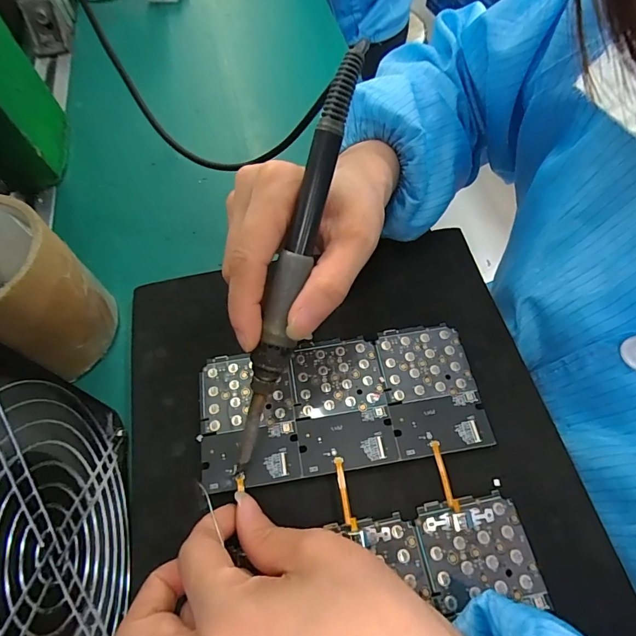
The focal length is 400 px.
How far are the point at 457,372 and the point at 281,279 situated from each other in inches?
5.16

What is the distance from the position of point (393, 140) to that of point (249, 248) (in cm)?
13.6

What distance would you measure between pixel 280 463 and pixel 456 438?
0.102 m

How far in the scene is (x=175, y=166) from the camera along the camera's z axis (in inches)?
14.24

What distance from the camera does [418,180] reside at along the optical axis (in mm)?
251

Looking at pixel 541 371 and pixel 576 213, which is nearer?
pixel 576 213

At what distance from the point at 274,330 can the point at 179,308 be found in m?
0.120

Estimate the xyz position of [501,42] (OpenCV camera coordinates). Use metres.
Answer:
(0.113, -0.170, 0.249)

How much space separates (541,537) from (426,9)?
1.828 metres

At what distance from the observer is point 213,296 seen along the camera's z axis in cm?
28.8

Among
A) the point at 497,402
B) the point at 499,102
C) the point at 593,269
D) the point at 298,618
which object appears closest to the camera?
the point at 298,618

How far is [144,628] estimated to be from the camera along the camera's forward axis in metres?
0.155

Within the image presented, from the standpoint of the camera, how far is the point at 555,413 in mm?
254

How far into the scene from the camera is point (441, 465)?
0.740 feet

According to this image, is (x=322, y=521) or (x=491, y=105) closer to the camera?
(x=322, y=521)

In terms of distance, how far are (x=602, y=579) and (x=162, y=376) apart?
264mm

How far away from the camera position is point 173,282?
293 millimetres

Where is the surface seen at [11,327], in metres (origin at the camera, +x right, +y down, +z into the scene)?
(-0.157, 0.005, 0.207)

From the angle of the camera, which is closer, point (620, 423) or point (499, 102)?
point (620, 423)

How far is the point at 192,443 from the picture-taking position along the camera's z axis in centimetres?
23.8

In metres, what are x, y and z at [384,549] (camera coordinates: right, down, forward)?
(0.034, 0.119, 0.208)

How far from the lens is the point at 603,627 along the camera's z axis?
0.622ft

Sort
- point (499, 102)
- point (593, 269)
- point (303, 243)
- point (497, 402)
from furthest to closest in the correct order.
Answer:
point (499, 102) > point (497, 402) > point (593, 269) > point (303, 243)
